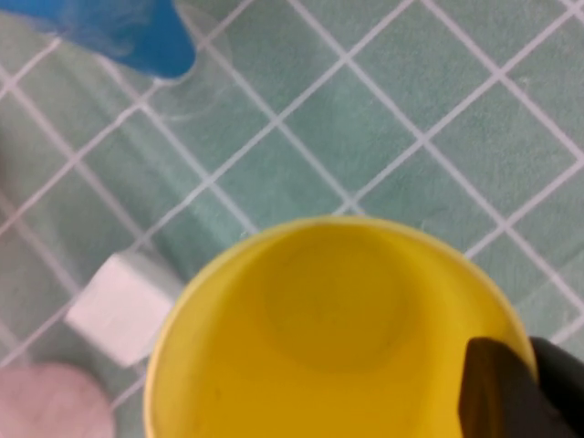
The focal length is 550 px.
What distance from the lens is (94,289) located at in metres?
0.241

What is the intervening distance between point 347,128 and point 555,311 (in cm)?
12.4

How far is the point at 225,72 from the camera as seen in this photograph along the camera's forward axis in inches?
10.51

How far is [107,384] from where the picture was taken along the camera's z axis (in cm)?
27.3

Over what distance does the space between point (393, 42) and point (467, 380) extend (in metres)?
0.187

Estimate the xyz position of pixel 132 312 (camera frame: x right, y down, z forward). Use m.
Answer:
(-0.066, 0.037, 0.239)

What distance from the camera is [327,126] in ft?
0.855

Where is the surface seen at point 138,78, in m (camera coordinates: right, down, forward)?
(-0.073, -0.074, 0.273)

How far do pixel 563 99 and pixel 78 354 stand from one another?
25.7cm

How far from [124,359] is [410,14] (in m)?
0.202

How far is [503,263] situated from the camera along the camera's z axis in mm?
249

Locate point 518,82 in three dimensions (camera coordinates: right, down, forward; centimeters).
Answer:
(10.4, -6.5, 24.9)

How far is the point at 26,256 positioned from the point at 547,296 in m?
0.250

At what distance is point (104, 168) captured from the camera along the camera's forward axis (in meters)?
0.275

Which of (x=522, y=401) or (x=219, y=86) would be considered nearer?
(x=522, y=401)

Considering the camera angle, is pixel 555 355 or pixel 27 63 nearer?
pixel 555 355

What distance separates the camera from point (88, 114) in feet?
0.906

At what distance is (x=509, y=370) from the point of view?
9.6 cm

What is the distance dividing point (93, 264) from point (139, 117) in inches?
3.00

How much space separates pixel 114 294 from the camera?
0.240 meters

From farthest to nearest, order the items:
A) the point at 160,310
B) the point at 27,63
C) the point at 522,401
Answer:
the point at 27,63, the point at 160,310, the point at 522,401

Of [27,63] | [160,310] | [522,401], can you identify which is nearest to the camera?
[522,401]
